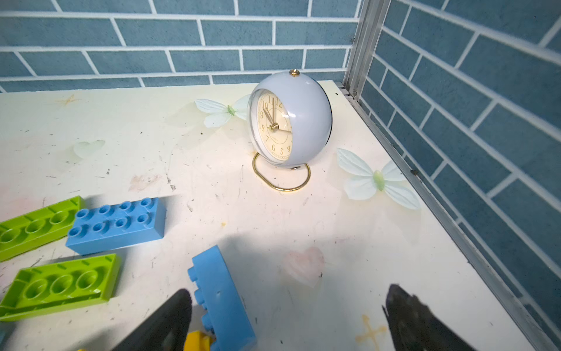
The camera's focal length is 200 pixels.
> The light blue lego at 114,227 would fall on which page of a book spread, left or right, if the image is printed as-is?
left
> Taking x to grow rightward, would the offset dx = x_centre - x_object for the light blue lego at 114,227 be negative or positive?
positive
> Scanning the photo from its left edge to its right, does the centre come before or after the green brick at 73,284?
after
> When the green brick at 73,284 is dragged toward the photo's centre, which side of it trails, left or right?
left
